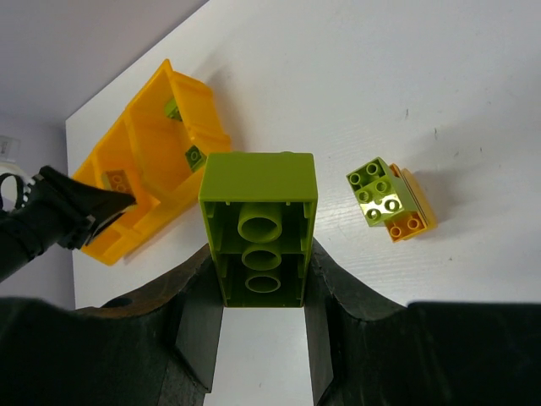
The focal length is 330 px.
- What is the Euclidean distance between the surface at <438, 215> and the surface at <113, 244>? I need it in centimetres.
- 53.1 cm
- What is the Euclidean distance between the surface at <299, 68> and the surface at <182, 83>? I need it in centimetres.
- 16.5 cm
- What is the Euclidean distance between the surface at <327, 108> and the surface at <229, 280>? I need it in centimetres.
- 31.0 cm
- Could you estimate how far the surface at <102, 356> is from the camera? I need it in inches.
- 1.9 in
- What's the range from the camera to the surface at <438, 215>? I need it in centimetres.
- 31.8 cm
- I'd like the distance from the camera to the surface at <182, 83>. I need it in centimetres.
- 45.9 cm
